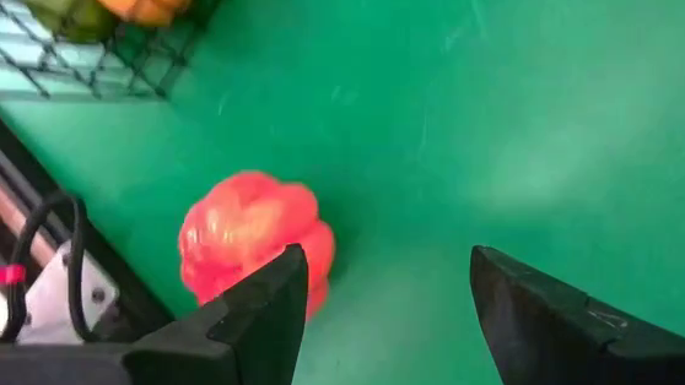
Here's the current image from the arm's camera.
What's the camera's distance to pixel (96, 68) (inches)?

approximately 10 in

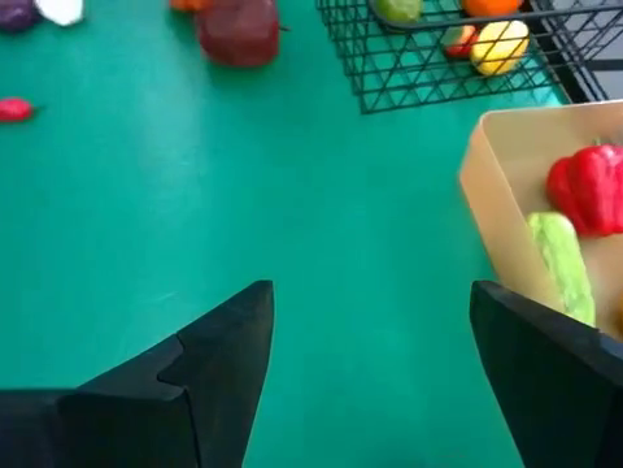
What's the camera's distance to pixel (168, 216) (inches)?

approximately 13 in

